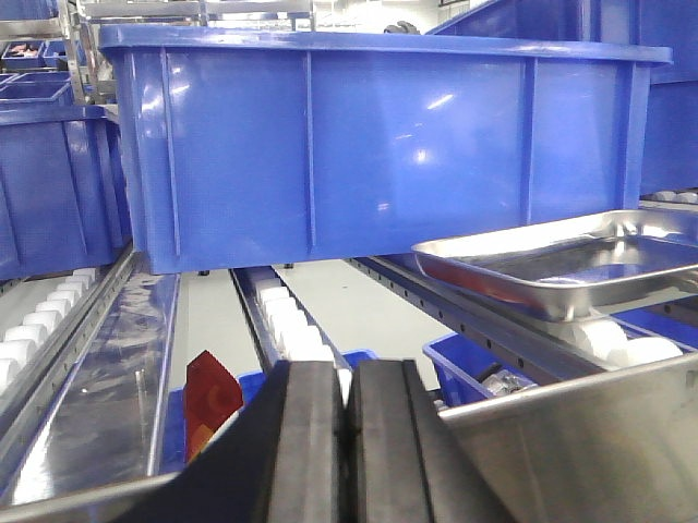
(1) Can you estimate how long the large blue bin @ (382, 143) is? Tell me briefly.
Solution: Estimated 0.469 m.
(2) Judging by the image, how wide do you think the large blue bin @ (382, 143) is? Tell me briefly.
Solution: About 0.172 m.
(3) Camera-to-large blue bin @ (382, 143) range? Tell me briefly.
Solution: 0.429 m or so.
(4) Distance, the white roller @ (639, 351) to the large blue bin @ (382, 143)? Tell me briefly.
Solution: I get 0.236 m.
